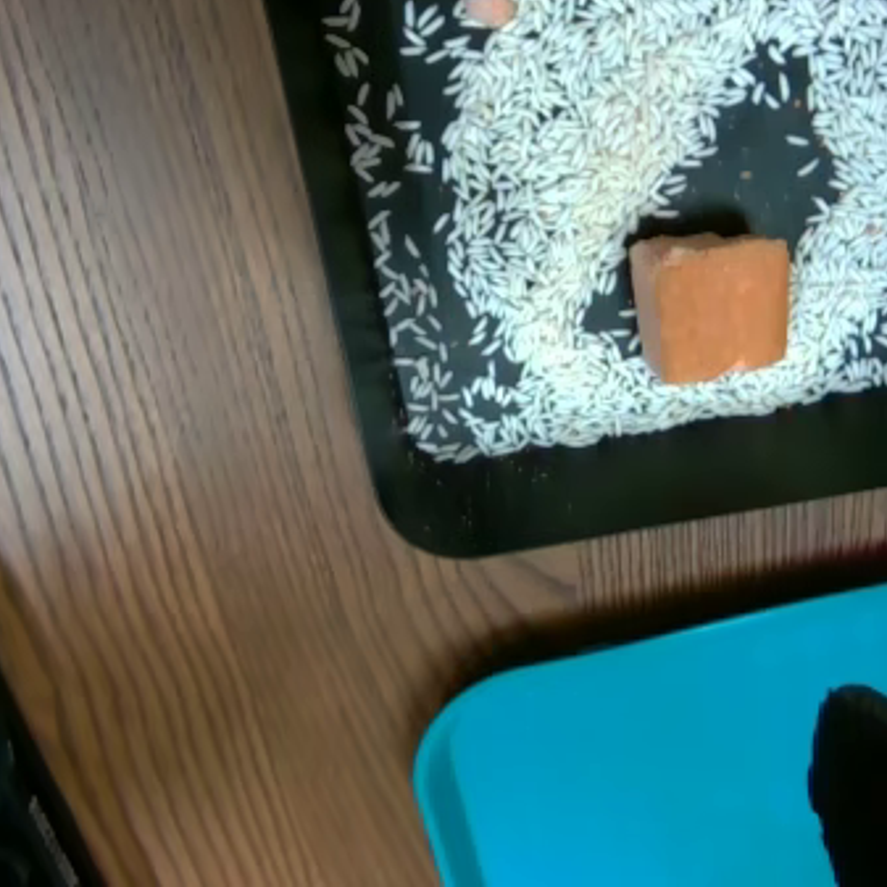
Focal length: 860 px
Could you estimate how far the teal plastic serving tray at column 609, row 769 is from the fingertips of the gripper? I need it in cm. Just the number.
26.2
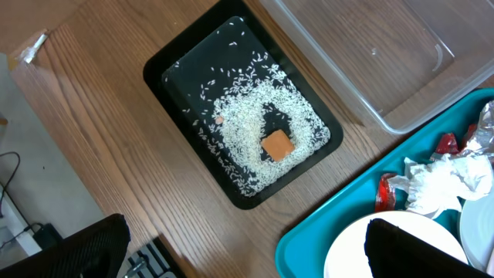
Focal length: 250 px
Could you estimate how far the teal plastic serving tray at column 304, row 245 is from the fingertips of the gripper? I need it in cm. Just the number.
32.8
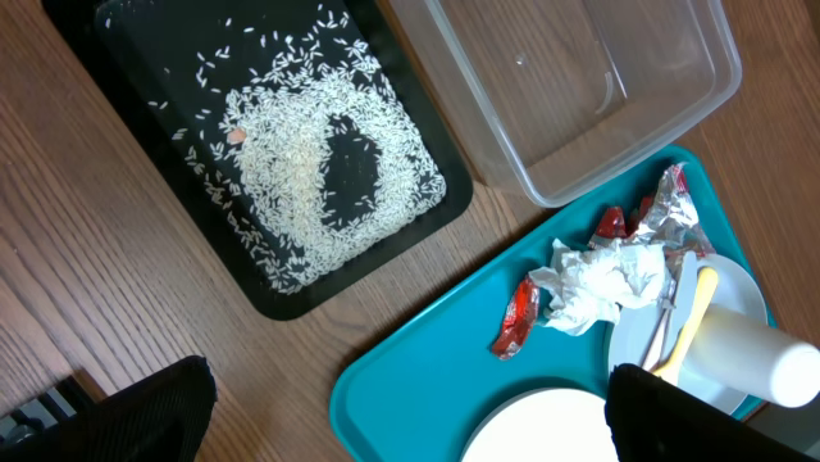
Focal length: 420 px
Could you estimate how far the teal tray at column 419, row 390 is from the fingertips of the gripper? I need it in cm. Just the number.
29.5
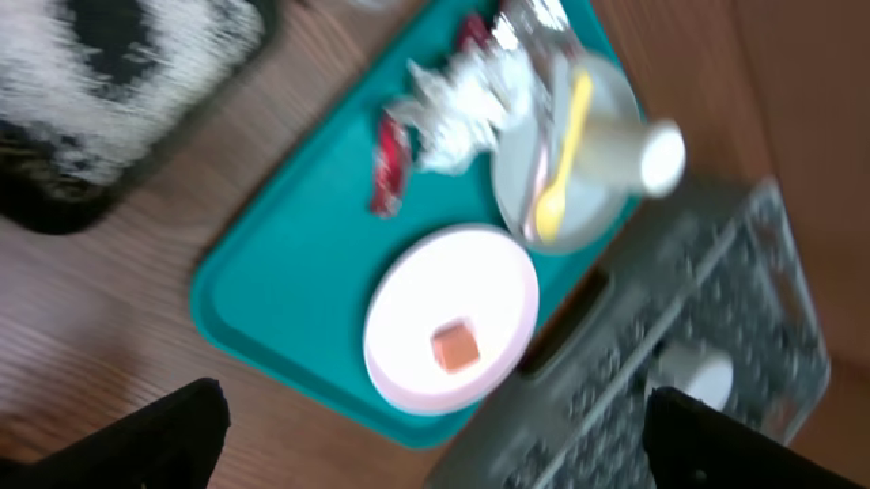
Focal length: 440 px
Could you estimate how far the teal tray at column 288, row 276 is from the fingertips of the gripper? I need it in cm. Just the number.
27.2
